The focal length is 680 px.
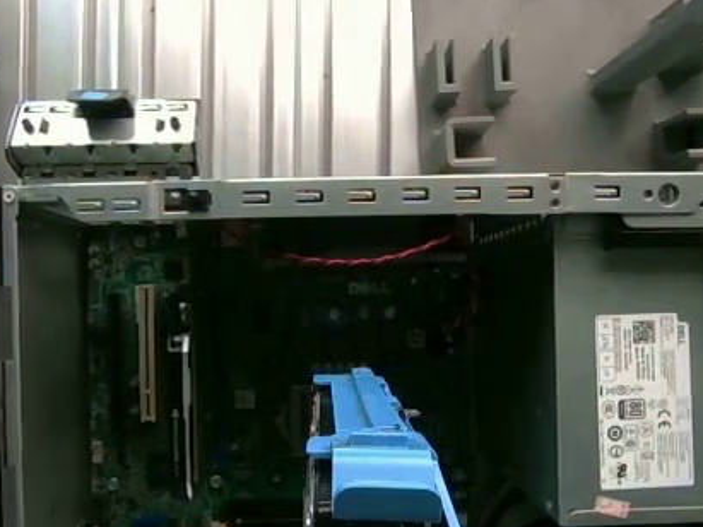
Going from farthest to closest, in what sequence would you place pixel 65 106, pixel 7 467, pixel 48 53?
pixel 48 53, pixel 65 106, pixel 7 467

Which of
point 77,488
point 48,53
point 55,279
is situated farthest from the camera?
point 48,53

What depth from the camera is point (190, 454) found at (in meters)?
0.356

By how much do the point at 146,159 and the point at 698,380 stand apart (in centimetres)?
27.3

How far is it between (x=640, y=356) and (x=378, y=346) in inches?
6.77

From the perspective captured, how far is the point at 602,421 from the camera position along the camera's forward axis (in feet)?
0.981

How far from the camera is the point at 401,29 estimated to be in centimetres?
46.4

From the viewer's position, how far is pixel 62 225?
385 millimetres

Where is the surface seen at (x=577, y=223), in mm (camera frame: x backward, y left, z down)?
(-302, -99, -17)

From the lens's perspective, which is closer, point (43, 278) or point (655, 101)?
point (43, 278)

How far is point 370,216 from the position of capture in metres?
0.284

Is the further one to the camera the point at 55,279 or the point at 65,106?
the point at 55,279

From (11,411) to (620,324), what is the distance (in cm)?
26.6

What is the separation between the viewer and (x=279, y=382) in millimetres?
429

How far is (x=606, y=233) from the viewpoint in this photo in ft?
0.990

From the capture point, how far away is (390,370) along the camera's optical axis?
43.3 cm

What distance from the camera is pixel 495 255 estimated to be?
0.402 metres

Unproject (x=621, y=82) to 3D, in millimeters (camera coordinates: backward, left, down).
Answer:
(-446, -175, -116)

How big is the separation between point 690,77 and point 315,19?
0.256 metres

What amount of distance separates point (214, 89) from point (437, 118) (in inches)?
5.90

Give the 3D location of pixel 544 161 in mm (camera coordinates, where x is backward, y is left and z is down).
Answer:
(-456, -128, -67)

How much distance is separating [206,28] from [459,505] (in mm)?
356
